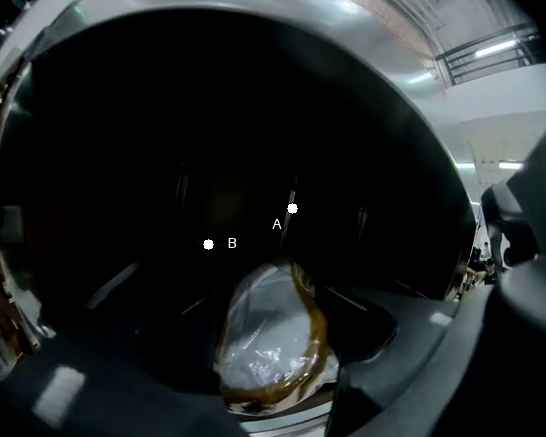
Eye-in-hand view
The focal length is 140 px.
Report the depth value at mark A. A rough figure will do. It's about 50cm away.
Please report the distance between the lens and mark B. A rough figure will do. 46cm or so.
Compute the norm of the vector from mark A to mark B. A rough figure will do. ~31cm
